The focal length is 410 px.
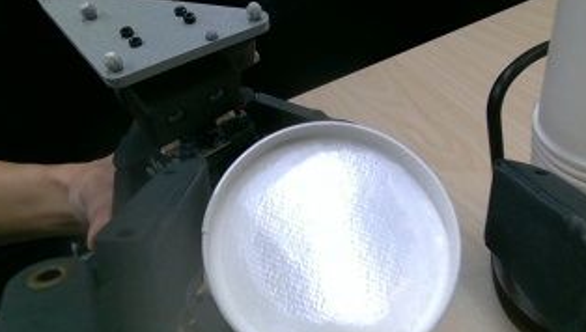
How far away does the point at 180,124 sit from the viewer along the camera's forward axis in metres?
0.174

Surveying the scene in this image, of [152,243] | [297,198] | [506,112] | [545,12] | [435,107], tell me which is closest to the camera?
[152,243]

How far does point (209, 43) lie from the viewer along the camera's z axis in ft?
0.496

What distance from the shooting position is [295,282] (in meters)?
0.082

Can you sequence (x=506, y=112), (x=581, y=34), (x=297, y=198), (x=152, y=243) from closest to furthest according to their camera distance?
(x=152, y=243), (x=297, y=198), (x=581, y=34), (x=506, y=112)

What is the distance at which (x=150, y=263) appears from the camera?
0.222 ft

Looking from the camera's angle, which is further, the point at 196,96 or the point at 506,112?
the point at 506,112

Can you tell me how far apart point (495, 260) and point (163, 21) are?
0.220m

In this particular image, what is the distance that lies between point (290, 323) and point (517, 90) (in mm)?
377

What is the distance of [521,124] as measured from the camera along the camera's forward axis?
0.335 m

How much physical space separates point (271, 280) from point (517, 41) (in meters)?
0.468

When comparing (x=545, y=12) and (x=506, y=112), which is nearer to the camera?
(x=506, y=112)

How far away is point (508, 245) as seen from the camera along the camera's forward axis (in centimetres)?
9.2

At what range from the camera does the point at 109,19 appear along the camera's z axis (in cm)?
15.5

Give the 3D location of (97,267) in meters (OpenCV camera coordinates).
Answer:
(-0.032, 0.016, 0.067)

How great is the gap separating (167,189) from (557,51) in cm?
14.7

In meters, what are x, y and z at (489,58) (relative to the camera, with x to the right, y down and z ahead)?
(0.216, -0.118, 0.431)

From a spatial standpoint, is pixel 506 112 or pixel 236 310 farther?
pixel 506 112

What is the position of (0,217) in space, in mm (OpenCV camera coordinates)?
(-224, 39, 321)

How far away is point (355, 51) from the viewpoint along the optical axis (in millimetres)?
724

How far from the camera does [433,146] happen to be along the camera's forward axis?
353mm

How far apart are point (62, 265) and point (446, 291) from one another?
0.069 m

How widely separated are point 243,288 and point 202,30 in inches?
4.26
